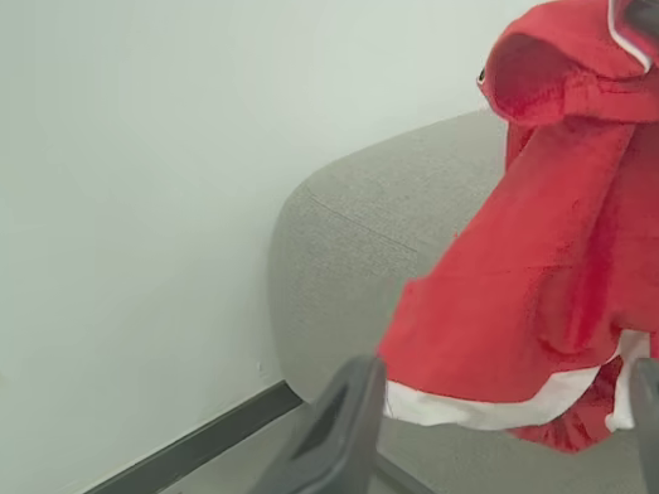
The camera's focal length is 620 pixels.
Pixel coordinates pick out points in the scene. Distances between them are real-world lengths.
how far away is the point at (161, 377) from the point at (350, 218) Approximately 27.7 centimeters.
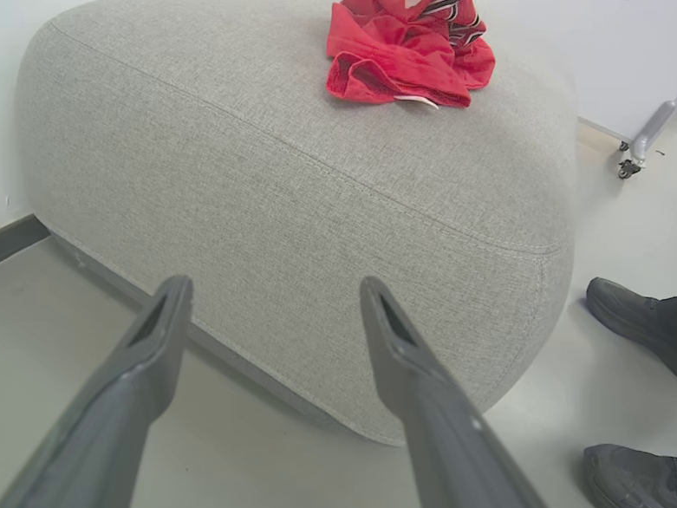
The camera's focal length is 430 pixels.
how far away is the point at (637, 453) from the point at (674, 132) Approximately 218.9 centimeters.
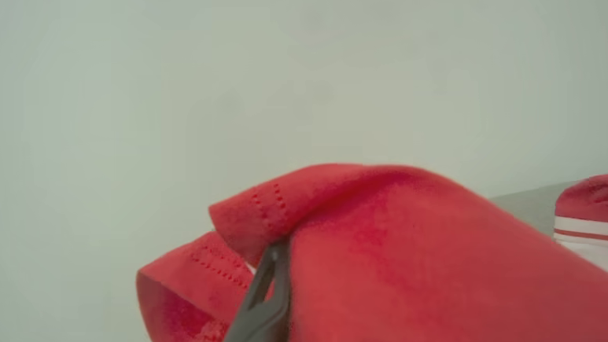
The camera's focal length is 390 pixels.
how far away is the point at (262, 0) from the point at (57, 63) Approximately 25.9 centimeters.
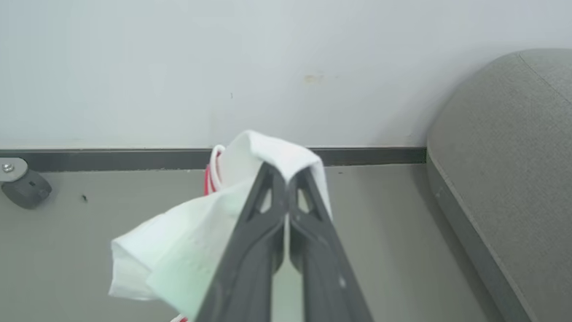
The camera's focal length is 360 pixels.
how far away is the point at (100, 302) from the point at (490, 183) Approximately 57.4 centimeters.
